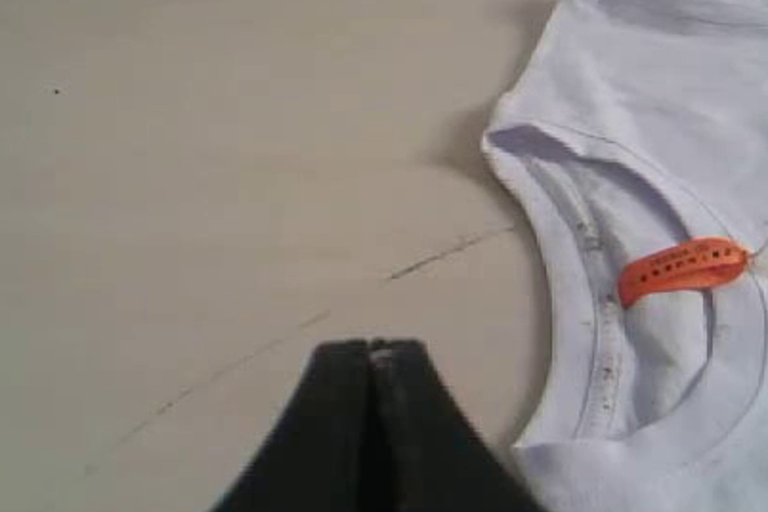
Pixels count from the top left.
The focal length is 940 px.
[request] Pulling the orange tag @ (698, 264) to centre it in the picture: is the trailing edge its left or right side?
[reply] right
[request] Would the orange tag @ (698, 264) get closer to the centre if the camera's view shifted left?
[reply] no
